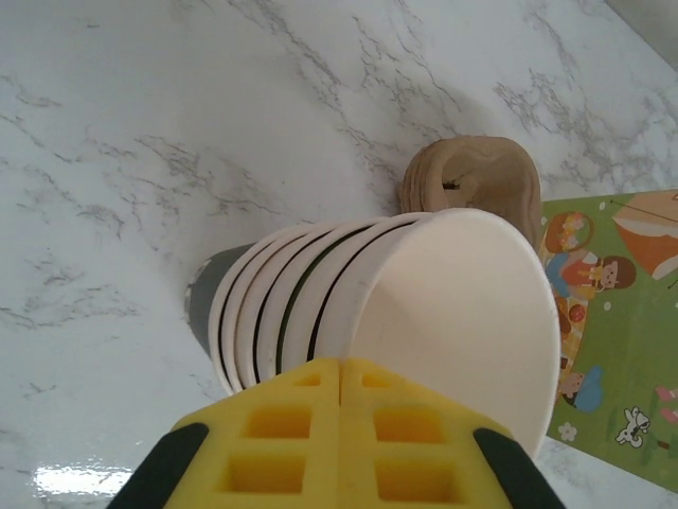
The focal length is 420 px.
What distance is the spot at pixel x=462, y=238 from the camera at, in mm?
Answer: 129 mm
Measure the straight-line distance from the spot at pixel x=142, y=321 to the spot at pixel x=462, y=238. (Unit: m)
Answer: 0.207 m
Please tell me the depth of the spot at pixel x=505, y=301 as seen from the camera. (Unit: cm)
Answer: 14.0 cm
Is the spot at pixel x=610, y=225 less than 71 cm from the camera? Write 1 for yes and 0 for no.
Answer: 1
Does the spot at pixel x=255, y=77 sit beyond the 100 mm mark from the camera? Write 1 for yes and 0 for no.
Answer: 1
